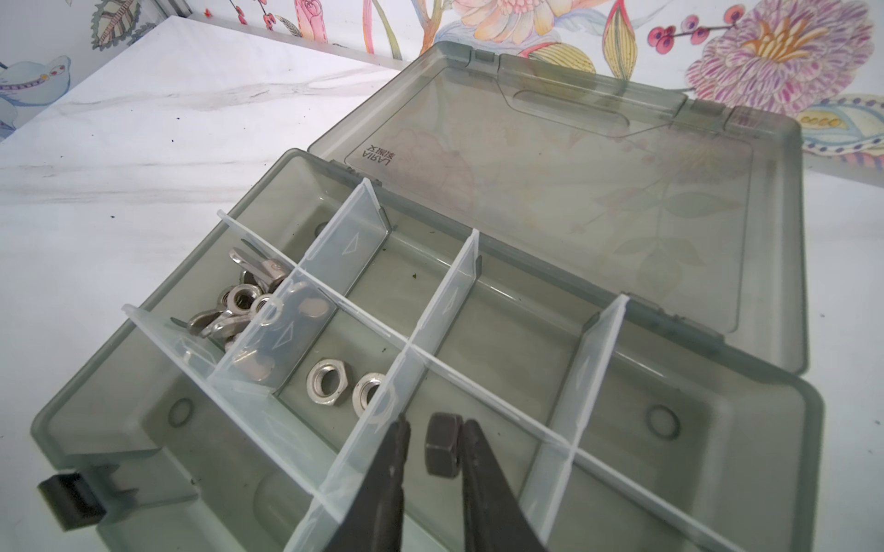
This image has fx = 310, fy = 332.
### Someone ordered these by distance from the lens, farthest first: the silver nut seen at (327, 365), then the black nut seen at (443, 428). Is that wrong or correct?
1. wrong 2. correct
2

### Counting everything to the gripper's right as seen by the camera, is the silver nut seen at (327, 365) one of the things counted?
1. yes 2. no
2

